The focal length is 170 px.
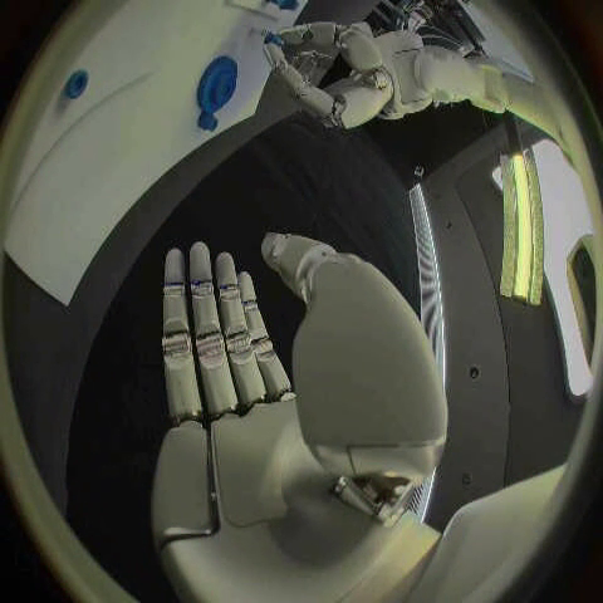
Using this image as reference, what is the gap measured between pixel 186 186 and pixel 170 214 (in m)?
0.048

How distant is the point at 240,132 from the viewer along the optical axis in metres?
0.284

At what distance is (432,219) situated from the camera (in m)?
1.843

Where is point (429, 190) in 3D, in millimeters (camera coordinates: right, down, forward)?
(2027, -1367, 1958)

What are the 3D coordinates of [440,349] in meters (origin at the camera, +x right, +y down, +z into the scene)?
(1.451, 0.408, 1.346)

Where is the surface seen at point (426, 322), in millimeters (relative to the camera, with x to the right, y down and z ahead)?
(1480, 205, 1625)

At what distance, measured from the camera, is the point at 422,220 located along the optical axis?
202.4 centimetres

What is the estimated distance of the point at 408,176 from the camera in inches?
85.80

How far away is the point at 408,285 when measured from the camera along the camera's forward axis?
1565 mm

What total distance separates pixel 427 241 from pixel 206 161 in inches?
101.51

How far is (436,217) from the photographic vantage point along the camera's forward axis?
70.00 inches

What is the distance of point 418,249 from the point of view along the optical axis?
2.014 m

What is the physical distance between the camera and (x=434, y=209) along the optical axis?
183.8cm

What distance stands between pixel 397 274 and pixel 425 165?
1927 millimetres

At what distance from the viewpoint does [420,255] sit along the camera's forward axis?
77.56 inches
